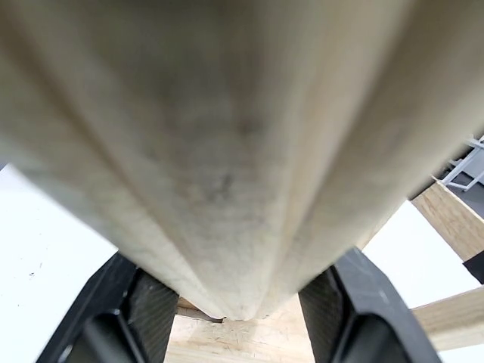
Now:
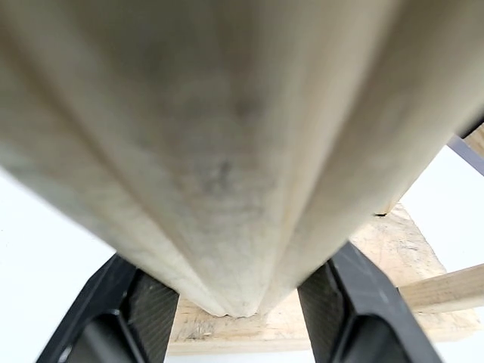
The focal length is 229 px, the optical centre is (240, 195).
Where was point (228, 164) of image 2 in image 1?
moved
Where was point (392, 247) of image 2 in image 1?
hidden
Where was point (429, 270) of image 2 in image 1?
hidden
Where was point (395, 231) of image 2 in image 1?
hidden
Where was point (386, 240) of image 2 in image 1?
hidden
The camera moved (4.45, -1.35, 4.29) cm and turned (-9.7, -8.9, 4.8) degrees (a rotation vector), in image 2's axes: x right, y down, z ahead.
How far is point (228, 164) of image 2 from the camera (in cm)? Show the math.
In image 1: it moved, so can't triangulate
Estimated depth ≈ 3.9 cm
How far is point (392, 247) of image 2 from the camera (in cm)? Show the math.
In image 1: hidden, so can't triangulate
Estimated depth ≈ 16.6 cm
